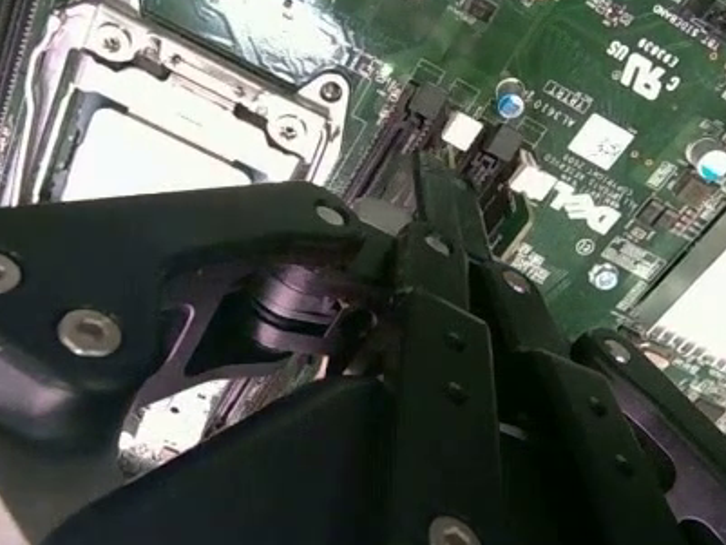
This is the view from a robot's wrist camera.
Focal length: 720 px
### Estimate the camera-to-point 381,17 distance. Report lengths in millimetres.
It's about 166 millimetres away.

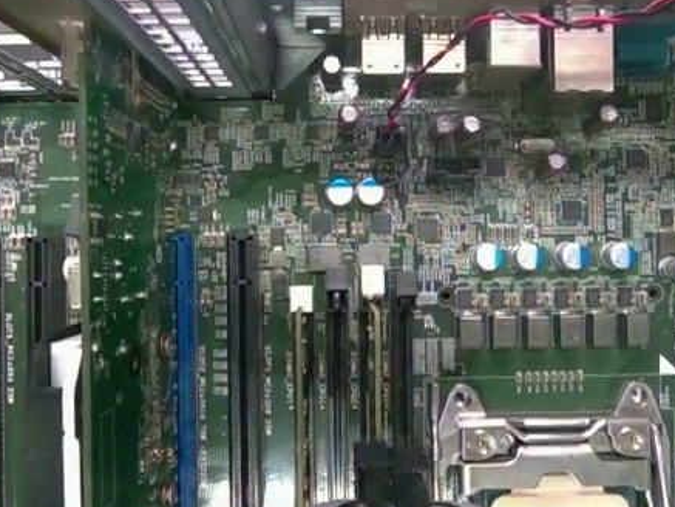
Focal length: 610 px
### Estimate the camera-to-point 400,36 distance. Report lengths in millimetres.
It's about 178 millimetres away.

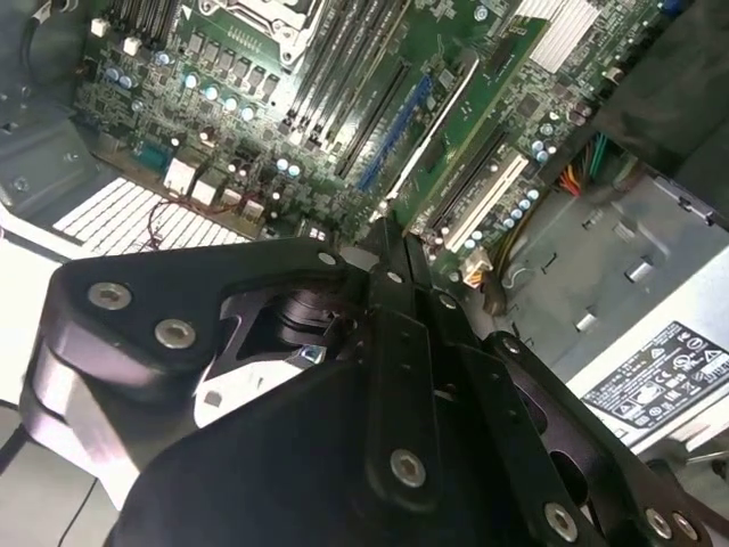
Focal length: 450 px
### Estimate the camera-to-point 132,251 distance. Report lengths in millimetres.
It's about 255 millimetres away.

